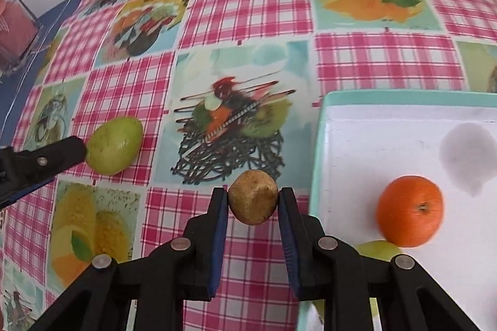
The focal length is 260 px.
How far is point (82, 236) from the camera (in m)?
0.173
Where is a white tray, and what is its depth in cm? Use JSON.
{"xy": [375, 137], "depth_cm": 15.0}
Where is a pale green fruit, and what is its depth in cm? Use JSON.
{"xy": [385, 251], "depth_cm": 9.8}
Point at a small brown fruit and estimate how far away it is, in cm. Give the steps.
Pixel: (254, 192)
Edge pixels: (234, 215), (272, 178)
Span in pixels = √((272 - 234)² + (215 - 178)²) = 53 px
True span ≈ 2.5 cm
Distance = focal length × true span / span in pixels = 260 × 2.5 / 53 = 12.3 cm
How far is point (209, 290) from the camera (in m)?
0.065
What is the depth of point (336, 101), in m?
0.145
